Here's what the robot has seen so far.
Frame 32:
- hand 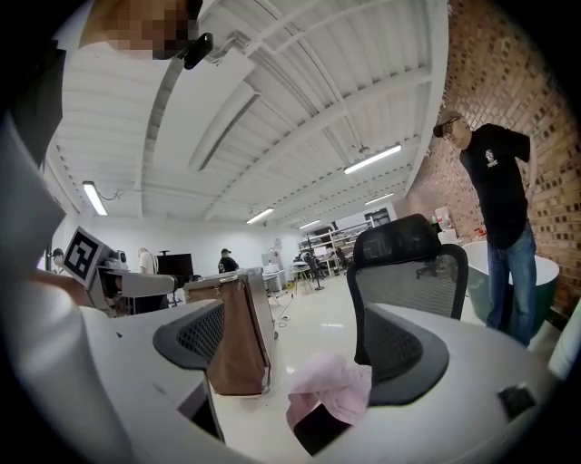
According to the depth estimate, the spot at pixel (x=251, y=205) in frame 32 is 410 centimetres from the camera.
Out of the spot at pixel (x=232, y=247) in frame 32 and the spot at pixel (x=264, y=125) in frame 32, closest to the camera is the spot at pixel (x=264, y=125) in frame 32.
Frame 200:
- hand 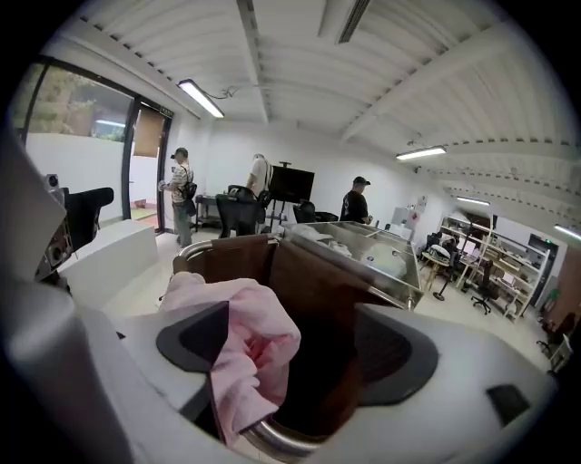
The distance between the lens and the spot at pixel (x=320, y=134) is 284 centimetres.
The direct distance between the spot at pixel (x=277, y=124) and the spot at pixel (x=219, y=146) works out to 152 centimetres.
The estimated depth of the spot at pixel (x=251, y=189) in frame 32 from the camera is 328 centimetres.
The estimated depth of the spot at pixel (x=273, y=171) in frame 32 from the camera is 279 centimetres.
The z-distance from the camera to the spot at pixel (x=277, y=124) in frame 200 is 274 centimetres.
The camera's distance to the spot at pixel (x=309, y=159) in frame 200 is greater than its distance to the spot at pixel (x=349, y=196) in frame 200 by 100 centimetres.
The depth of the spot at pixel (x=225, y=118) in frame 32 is 110 centimetres.
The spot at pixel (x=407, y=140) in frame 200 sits 206 centimetres from the camera.
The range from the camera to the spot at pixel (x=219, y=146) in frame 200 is 280 centimetres.
